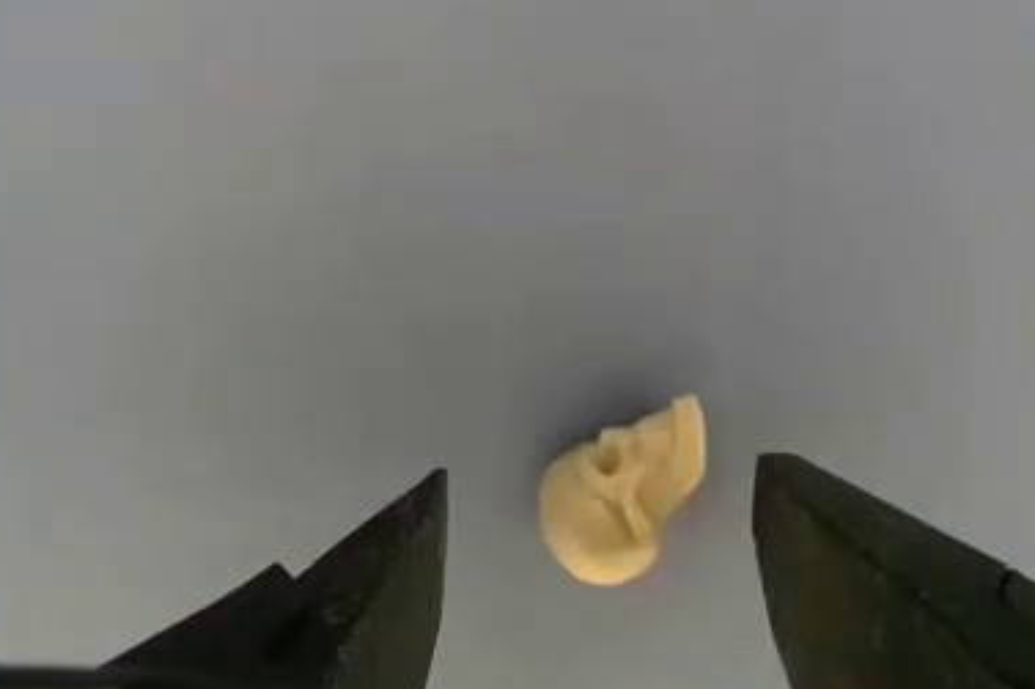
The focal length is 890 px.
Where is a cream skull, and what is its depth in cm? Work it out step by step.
Pixel: (619, 495)
Opposite edges: (544, 541), (706, 460)
Apparent span = √((706 − 544)² + (541 − 460)²) = 181 px
True span ≈ 2.1 cm
Distance = focal length × true span / apparent span = 890 × 2.1 / 181 = 10.3 cm
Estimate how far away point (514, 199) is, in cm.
10.3
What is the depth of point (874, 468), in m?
0.114
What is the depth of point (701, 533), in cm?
11.6
